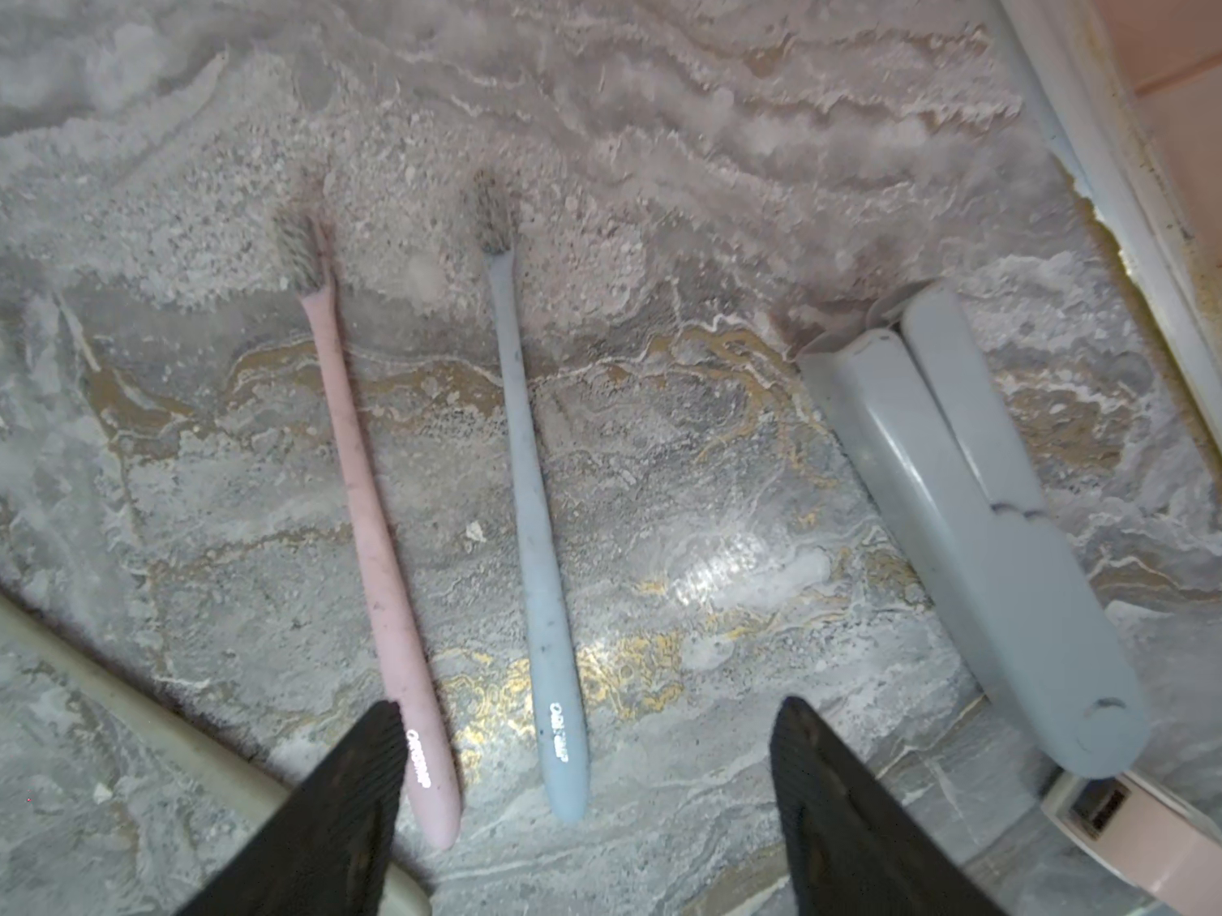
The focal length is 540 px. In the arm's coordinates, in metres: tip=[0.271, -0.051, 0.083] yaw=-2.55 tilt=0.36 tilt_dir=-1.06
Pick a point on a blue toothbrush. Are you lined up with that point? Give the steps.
Blue toothbrush: pixel (537, 515)
Where the gripper would land: (589, 567)
Gap right in the picture ≈ -0.016 m
Gap up in the picture ≈ 0.017 m
Picture right, in the arm's axes = (cos(yaw), sin(yaw)) = (cos(-2.55), sin(-2.55)) = (-0.830, -0.558)
Picture up, in the arm's axes = (-sin(yaw), cos(yaw)) = (0.558, -0.830)
Move = gap right × picture right + gap up × picture up = -0.016 × (-0.830, -0.558) + 0.017 × (0.558, -0.830) = (0.023, -0.005) m
Target = tip + move = (0.271, -0.051) + (0.023, -0.005) = (0.294, -0.056) m
Distance to move = √(0.023² + (-0.005)²) = 0.024 m
Lined up (within 0.02 m)? 0.024 ≥ 0.02, so no
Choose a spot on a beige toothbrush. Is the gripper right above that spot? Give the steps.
Beige toothbrush: pixel (99, 684)
Where the gripper would land: (589, 567)
Gap right in the picture ≈ -0.147 m
Gap up in the picture ≈ -0.030 m
Picture right, in the arm's axes = (cos(yaw), sin(yaw)) = (cos(-2.55), sin(-2.55)) = (-0.830, -0.558)
Picture up, in the arm's axes = (-sin(yaw), cos(yaw)) = (0.558, -0.830)
Move = gap right × picture right + gap up × picture up = -0.147 × (-0.830, -0.558) + (-0.030) × (0.558, -0.830) = (0.105, 0.107) m
Target = tip + move = (0.271, -0.051) + (0.105, 0.107) = (0.376, 0.056) m
Distance to move = √(0.105² + 0.107²) = 0.150 m
Lined up (within 0.02 m)? 0.150 ≥ 0.02, so no
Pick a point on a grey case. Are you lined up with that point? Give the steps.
Grey case: pixel (975, 515)
Where the gripper would land: (589, 567)
Gap right in the picture ≈ 0.107 m
Gap up in the picture ≈ 0.022 m
Picture right, in the arm's axes = (cos(yaw), sin(yaw)) = (cos(-2.55), sin(-2.55)) = (-0.830, -0.558)
Picture up, in the arm's axes = (-sin(yaw), cos(yaw)) = (0.558, -0.830)
Move = gap right × picture right + gap up × picture up = 0.107 × (-0.830, -0.558) + 0.022 × (0.558, -0.830) = (-0.077, -0.078) m
Target = tip + move = (0.271, -0.051) + (-0.077, -0.078) = (0.194, -0.129) m
Distance to move = √((-0.077)² + (-0.078)²) = 0.110 m
Lined up (within 0.02 m)? 0.110 ≥ 0.02, so no
